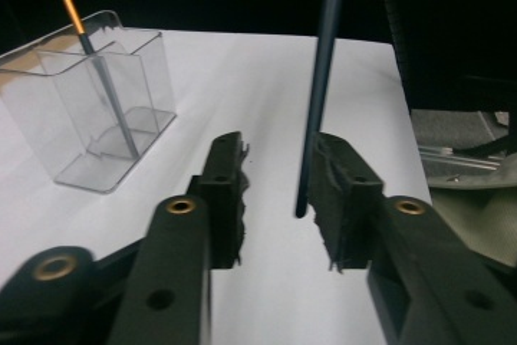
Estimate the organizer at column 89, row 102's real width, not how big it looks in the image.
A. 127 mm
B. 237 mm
A

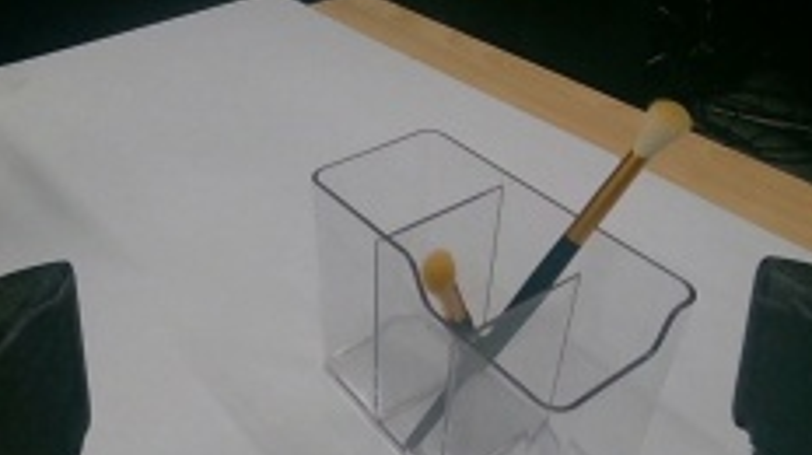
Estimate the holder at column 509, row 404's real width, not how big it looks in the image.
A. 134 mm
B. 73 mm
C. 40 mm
A

